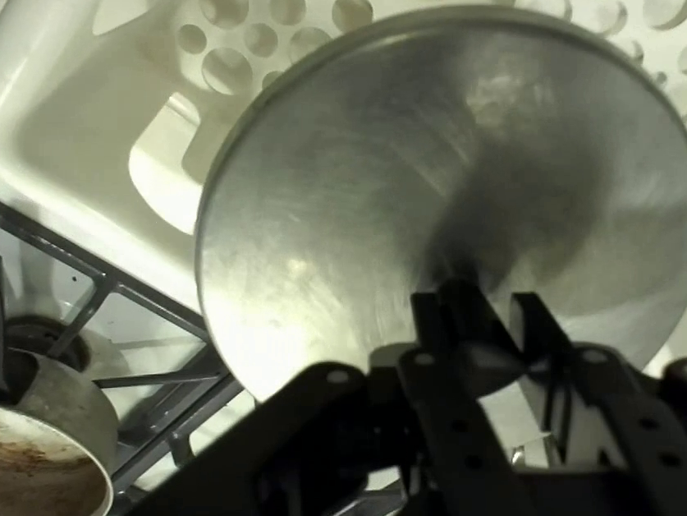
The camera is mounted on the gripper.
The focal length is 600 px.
the point at (62,304) camera distance ... 44.2 centimeters.
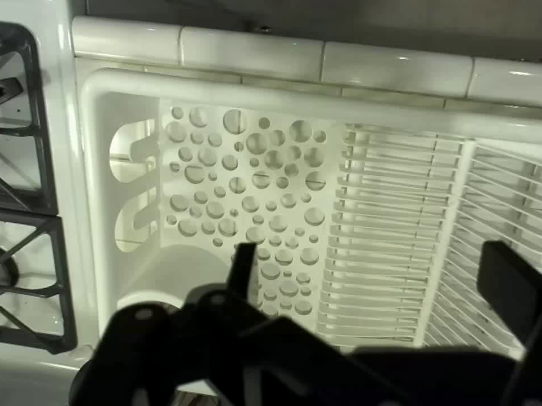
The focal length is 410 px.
the white dish rack located at (336,115) camera distance ... 35.2 centimeters.
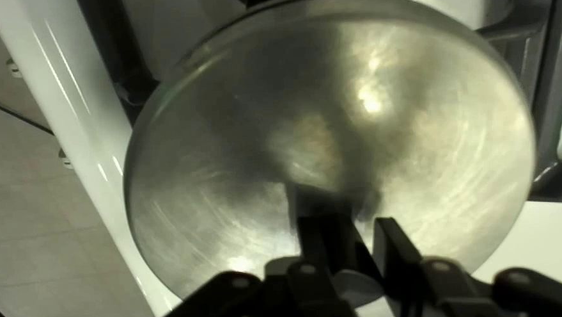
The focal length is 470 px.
the lid located at (330,116) camera distance ... 14.2 centimeters.
